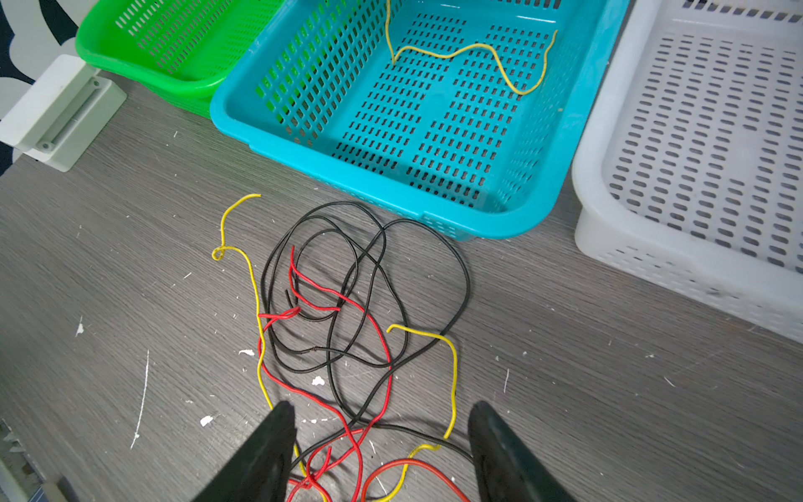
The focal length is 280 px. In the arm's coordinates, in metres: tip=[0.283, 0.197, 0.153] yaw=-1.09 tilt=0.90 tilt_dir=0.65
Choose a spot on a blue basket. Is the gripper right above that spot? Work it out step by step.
Blue basket: at (419, 134)
Going straight down, the gripper lands at: (424, 399)
Gap right in the image ≈ 0.006 m
Gap up in the image ≈ 0.237 m
Image right, in the arm's axes = (cos(yaw), sin(yaw)) = (cos(-1.09), sin(-1.09)) = (0.462, -0.887)
Image up, in the arm's axes = (-sin(yaw), cos(yaw)) = (0.887, 0.462)
Move = gap right × image right + gap up × image up = 0.006 × (0.462, -0.887) + 0.237 × (0.887, 0.462) = (0.213, 0.104) m
Target = tip + move = (0.283, 0.197) + (0.213, 0.104) = (0.496, 0.301) m
Length of the move = √(0.213² + 0.104²) = 0.237 m
Lined up (within 0.02 m)? 0.237 ≥ 0.02, so no
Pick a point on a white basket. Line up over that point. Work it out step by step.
White basket: at (687, 173)
Going straight down, the gripper lands at: (424, 399)
Gap right in the image ≈ 0.230 m
Gap up in the image ≈ 0.166 m
Image right, in the arm's axes = (cos(yaw), sin(yaw)) = (cos(-1.09), sin(-1.09)) = (0.462, -0.887)
Image up, in the arm's axes = (-sin(yaw), cos(yaw)) = (0.887, 0.462)
Move = gap right × image right + gap up × image up = 0.230 × (0.462, -0.887) + 0.166 × (0.887, 0.462) = (0.254, -0.127) m
Target = tip + move = (0.283, 0.197) + (0.254, -0.127) = (0.537, 0.070) m
Length of the move = √(0.254² + (-0.127)²) = 0.284 m
Lined up before moving (within 0.02 m)? 0.284 ≥ 0.02, so no
